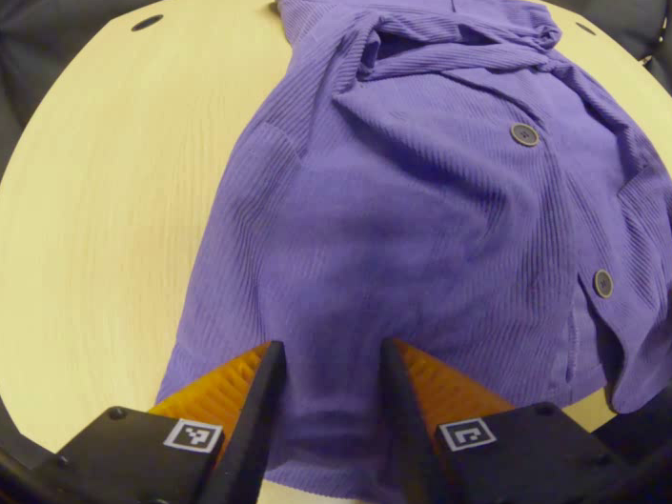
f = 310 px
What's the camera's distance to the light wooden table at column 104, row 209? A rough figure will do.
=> 0.18 metres.
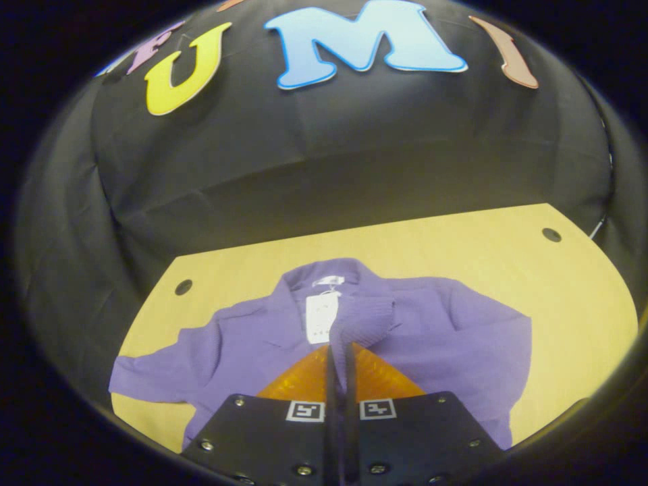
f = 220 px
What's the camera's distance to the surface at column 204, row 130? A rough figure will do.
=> 0.37 metres.
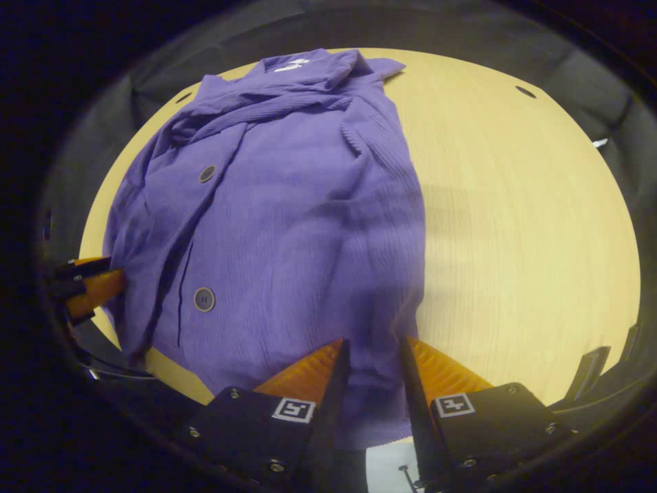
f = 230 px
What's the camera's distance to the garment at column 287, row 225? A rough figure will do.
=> 0.16 metres.
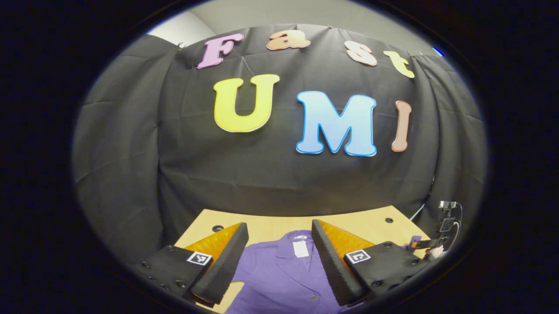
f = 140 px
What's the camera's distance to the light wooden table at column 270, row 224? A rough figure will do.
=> 0.60 metres.
